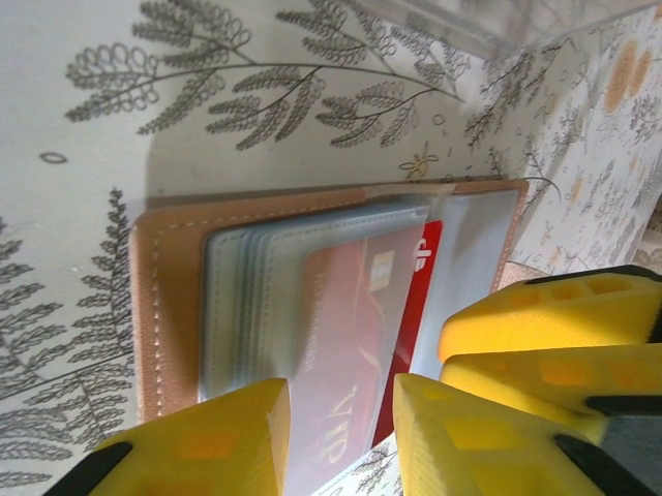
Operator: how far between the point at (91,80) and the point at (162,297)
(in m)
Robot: It comes to 0.038 meters.
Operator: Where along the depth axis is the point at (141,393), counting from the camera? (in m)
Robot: That's 0.080 meters.
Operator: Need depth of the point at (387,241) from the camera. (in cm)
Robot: Close to 10.8 centimeters.
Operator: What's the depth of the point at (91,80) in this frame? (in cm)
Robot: 6.0 centimeters from the camera.
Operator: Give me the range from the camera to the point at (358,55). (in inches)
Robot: The point at (358,55) sits about 3.7 inches away.
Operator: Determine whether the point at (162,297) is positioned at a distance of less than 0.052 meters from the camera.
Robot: no
